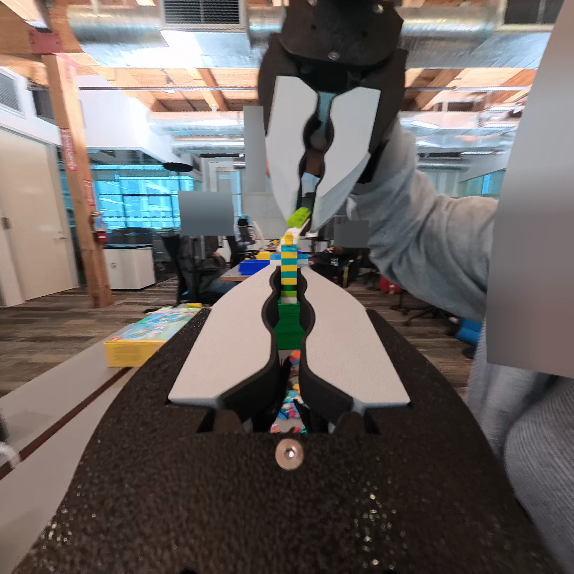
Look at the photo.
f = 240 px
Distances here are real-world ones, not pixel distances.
> distance the point at (511,32) and the point at (125,238)
about 6.07 m
> distance the point at (71,389) and the point at (173,82)
about 5.29 m
> Camera distance of the point at (273,28)?
about 2.03 m
> At what distance from the camera does the point at (71,389) appear?
about 0.47 m
> Depth comparison between the point at (511,32) and the point at (497,93): which is farther?
the point at (497,93)
> Say the depth of the point at (125,238).
about 4.97 m
